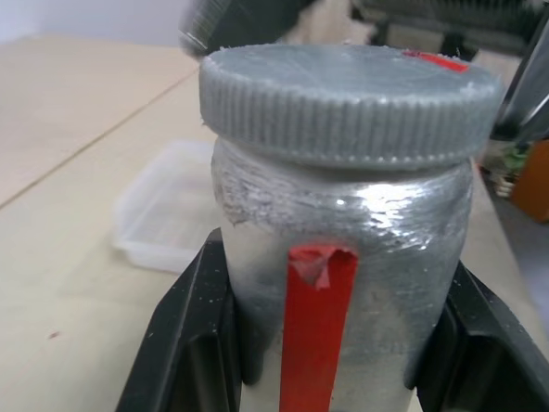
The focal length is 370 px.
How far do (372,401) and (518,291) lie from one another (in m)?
0.214

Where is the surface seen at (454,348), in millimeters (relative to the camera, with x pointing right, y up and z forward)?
(31, -24, 61)

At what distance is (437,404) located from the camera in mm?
66

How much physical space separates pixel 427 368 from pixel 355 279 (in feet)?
0.095

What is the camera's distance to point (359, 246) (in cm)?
5.4

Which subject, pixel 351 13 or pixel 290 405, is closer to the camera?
pixel 290 405

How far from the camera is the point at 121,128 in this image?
0.402 meters

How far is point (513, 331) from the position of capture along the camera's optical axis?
6.0 cm

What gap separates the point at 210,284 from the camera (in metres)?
0.067

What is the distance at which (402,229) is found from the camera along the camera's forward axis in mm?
54

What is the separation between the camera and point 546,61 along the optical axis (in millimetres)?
64

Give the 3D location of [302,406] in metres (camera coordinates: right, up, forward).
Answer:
(0.005, -0.036, 0.065)

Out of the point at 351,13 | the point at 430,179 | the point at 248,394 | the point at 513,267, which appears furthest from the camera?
the point at 513,267

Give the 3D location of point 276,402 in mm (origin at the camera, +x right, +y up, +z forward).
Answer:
(1, -38, 70)

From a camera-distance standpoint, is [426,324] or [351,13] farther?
[351,13]

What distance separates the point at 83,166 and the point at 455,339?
34.6 cm

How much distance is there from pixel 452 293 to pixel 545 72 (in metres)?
0.043

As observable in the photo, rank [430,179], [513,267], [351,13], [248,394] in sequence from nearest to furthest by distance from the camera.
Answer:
[430,179] < [248,394] < [351,13] < [513,267]

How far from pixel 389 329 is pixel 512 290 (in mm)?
222

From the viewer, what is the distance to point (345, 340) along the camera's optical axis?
0.059 metres

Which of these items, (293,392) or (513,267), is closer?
(293,392)

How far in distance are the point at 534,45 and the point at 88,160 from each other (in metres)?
0.355

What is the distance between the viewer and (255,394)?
0.073 metres
